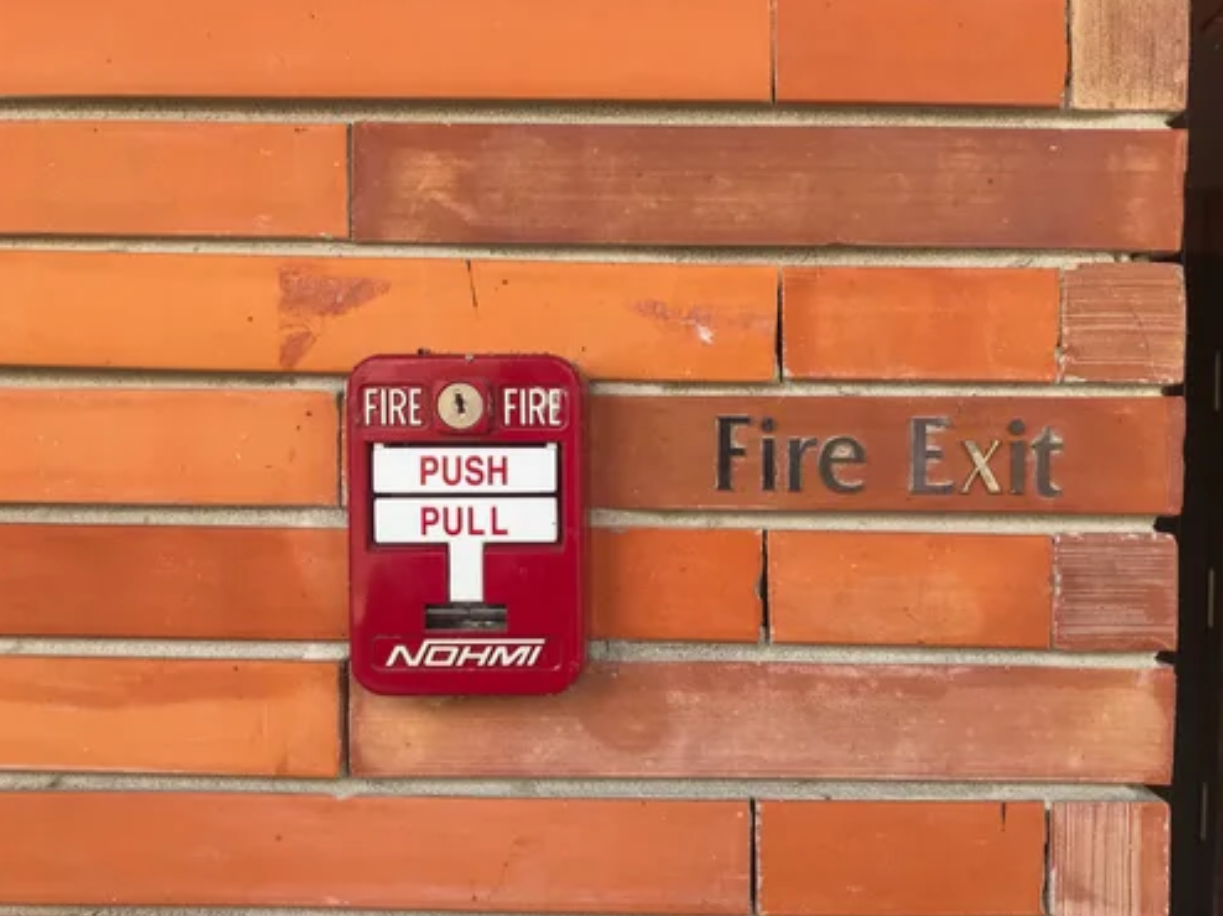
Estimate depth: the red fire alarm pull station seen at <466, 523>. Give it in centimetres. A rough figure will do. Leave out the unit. 46
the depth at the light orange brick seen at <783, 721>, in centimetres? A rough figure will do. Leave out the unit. 48
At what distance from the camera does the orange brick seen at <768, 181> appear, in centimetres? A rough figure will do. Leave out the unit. 47
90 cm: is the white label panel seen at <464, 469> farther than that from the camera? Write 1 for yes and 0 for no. 0
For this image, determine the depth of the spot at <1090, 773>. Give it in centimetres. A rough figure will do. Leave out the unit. 48
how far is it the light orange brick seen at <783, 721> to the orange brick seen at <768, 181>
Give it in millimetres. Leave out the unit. 196
